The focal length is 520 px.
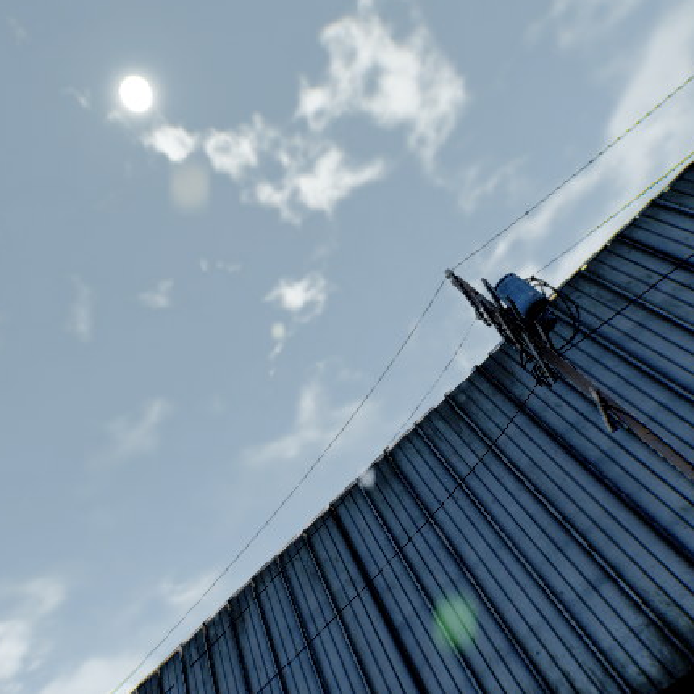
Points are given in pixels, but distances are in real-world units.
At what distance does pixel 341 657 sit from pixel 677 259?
599 inches

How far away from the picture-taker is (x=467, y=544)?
48.0 feet

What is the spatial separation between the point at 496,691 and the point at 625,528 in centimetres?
507

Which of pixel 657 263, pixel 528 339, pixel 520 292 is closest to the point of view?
pixel 528 339

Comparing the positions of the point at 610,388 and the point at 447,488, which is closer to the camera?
the point at 610,388

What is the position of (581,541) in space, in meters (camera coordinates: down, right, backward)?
(4.87, 5.82, -12.82)

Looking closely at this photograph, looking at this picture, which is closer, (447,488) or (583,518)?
(583,518)

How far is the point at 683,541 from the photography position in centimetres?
1171

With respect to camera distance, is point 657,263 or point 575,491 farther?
point 657,263

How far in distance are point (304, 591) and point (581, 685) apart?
9.02 meters

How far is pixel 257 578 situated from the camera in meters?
18.8

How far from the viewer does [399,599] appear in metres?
15.0

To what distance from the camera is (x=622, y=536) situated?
1246 centimetres

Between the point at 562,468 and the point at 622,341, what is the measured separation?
13.3 ft

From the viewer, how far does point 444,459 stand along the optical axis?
54.5 ft

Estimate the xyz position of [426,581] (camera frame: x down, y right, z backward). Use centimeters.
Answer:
(691, 233, -1475)

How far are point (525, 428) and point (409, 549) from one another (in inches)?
201

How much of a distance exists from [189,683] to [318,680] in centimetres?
646

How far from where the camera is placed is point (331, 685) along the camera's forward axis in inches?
581

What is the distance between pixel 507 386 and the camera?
16.7 m

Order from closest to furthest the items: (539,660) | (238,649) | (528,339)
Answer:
1. (528,339)
2. (539,660)
3. (238,649)

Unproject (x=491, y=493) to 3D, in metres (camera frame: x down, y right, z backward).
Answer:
(4.31, 4.20, -15.05)

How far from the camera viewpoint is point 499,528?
14.3 meters
